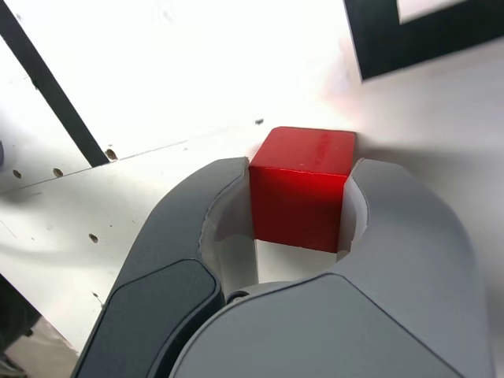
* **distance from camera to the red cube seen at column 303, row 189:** 11.6 cm
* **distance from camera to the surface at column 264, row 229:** 13.3 cm
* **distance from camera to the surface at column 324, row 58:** 13.3 cm
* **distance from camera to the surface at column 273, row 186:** 12.1 cm
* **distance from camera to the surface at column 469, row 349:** 4.9 cm
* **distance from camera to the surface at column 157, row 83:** 16.7 cm
